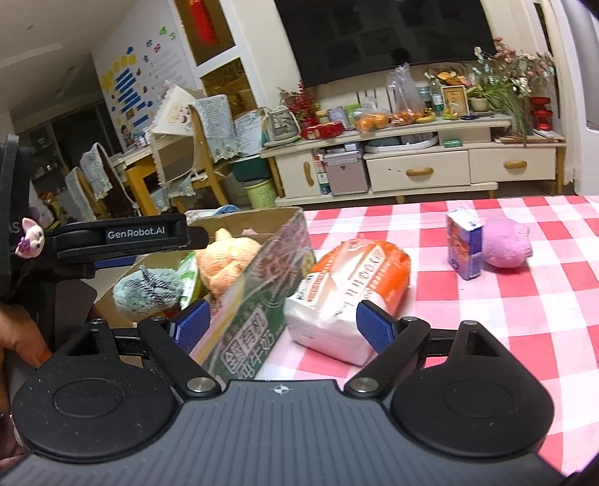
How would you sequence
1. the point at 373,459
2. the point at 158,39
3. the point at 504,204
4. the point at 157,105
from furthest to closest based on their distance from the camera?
the point at 157,105 → the point at 158,39 → the point at 504,204 → the point at 373,459

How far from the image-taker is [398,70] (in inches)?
44.32

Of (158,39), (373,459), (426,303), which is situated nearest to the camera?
(373,459)

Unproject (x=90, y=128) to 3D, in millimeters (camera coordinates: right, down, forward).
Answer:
(-2924, -1563, 3091)

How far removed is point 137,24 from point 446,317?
9.326ft

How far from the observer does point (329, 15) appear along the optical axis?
47.49 inches

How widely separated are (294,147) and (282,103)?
389mm

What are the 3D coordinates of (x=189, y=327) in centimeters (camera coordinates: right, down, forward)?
(-4.0, 3.9, 10.5)

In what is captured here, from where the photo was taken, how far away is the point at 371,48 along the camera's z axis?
1.237 meters

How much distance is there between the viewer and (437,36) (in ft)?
3.382

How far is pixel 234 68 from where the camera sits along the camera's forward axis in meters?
1.679

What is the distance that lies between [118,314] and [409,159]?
52.95 inches

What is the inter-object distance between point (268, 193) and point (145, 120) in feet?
5.017

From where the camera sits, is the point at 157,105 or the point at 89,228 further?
the point at 157,105

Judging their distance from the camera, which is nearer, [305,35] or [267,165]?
[305,35]

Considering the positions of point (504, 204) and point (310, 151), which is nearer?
point (504, 204)

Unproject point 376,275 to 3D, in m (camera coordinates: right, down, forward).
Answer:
(0.083, 0.039, 0.249)

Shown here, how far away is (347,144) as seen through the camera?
137.9cm

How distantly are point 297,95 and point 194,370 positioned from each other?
1.777 metres

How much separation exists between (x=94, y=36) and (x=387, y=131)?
285.3 cm

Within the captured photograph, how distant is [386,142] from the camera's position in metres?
1.354

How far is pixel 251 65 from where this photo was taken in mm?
1607

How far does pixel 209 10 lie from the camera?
143.4 cm
